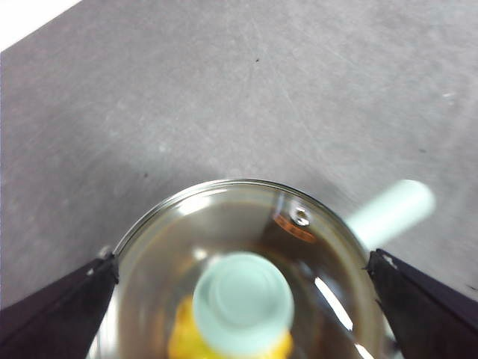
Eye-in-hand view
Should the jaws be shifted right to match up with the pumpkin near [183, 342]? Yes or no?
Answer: No.
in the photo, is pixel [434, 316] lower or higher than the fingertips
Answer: Lower.
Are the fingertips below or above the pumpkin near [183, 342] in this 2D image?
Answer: Above.
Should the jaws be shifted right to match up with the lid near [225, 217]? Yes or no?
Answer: No.
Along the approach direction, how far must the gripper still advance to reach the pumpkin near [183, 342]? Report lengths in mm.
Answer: 45mm.
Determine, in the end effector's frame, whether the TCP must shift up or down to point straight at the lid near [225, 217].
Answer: Down.
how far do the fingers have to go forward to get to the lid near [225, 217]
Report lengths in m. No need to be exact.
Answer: 0.09m.
